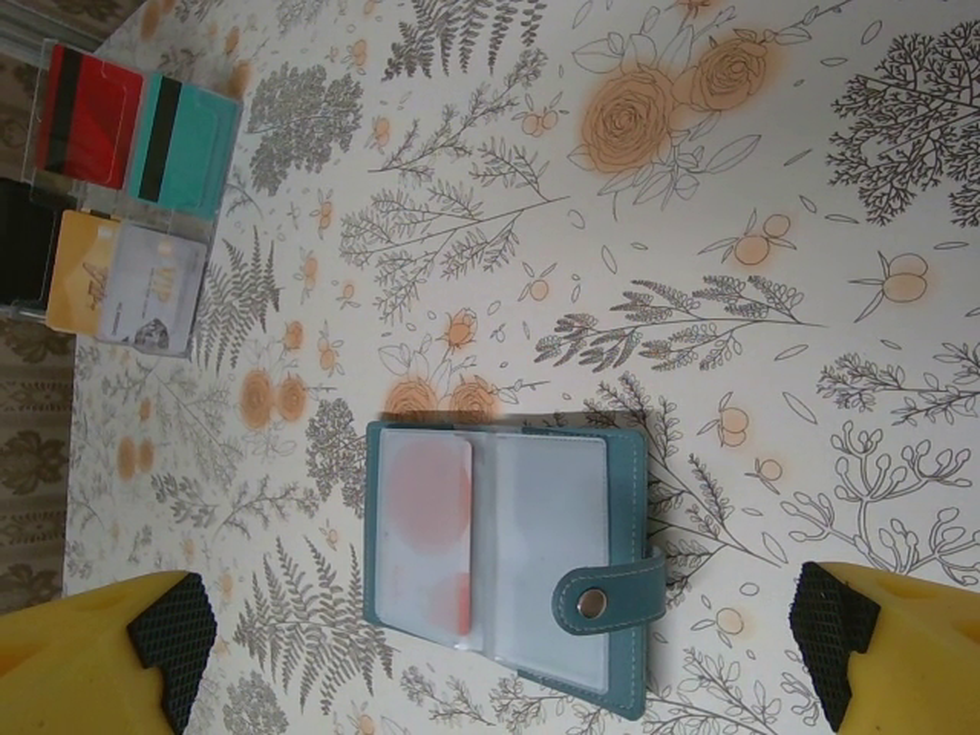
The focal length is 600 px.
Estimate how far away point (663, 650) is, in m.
0.22
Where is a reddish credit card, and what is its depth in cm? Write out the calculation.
Position in the image: (94, 95)
Opposite edges: (76, 178), (99, 61)
Apparent size = √((99 - 76)² + (178 - 61)²) = 119 px
Real size ≈ 8.4 cm
Distance from the camera = focal length × real size / apparent size = 600 × 8.4 / 119 = 42.4 cm
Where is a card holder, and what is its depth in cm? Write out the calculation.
Position in the image: (506, 535)
Opposite edges: (512, 667), (519, 430)
Apparent size = √((519 - 512)² + (667 - 430)²) = 237 px
Real size ≈ 10.0 cm
Distance from the camera = focal length × real size / apparent size = 600 × 10.0 / 237 = 25.3 cm
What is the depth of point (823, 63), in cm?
19.8
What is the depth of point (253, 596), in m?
0.39
